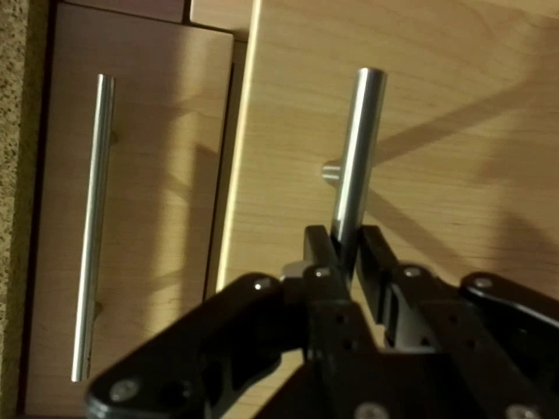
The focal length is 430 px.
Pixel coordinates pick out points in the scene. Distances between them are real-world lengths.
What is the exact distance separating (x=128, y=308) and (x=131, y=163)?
0.359 feet

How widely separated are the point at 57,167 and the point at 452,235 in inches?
10.19

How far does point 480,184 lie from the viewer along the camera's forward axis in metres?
0.196

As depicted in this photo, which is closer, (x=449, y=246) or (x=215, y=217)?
(x=449, y=246)

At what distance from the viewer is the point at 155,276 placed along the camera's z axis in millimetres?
322

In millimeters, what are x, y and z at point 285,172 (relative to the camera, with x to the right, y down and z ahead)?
(2, -16, 182)

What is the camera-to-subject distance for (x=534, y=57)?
189 mm

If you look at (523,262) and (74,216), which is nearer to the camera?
(523,262)

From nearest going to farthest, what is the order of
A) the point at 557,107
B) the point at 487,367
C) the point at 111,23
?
the point at 487,367, the point at 557,107, the point at 111,23

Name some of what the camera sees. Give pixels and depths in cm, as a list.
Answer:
- handle [359,145]: 15.5 cm

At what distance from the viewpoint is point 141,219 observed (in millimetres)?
314

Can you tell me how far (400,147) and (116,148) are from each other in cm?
20.6

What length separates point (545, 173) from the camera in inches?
7.85

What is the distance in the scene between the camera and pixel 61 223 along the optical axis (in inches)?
11.93

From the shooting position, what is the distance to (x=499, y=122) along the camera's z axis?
192 millimetres

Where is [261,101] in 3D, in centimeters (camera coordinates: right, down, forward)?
(-0.8, -4.4, 17.6)

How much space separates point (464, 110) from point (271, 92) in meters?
0.086

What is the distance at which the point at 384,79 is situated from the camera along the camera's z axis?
0.152 meters
